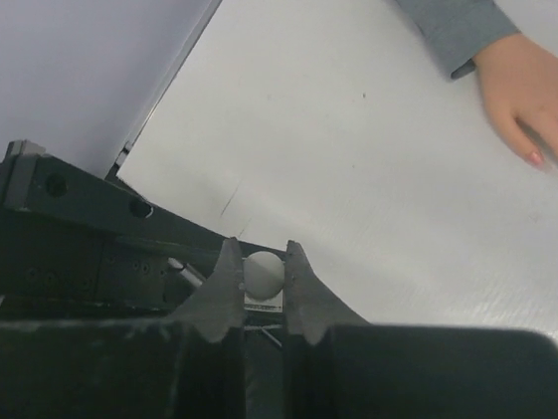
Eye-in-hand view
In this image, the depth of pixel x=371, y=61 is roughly 479 mm.
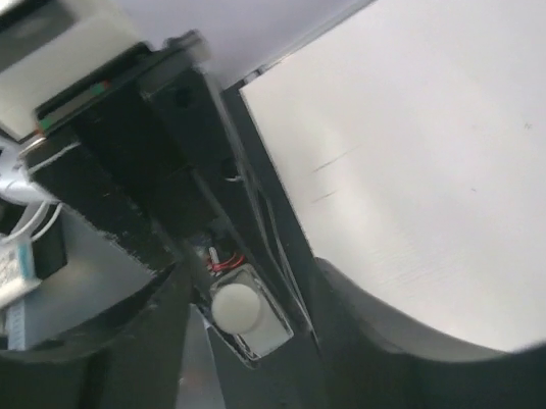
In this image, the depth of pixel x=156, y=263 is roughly 158 mm.
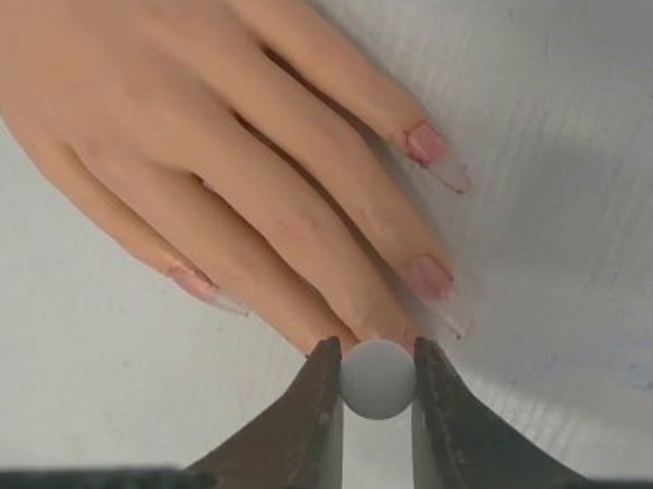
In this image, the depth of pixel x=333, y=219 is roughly 161 mm.
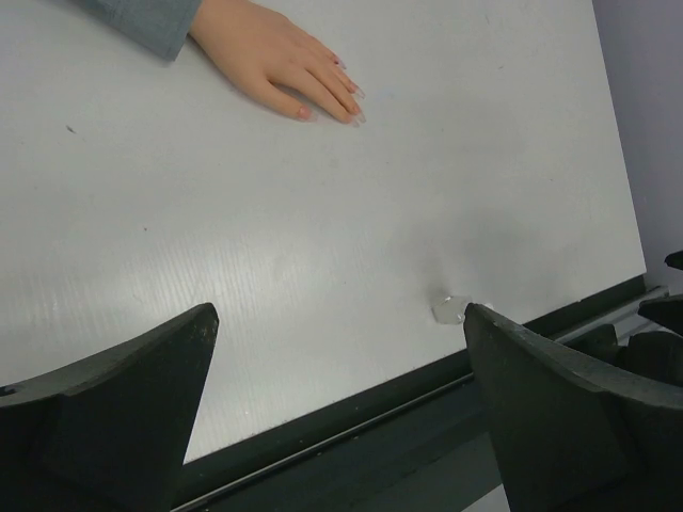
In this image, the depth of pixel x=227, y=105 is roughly 373 mm.
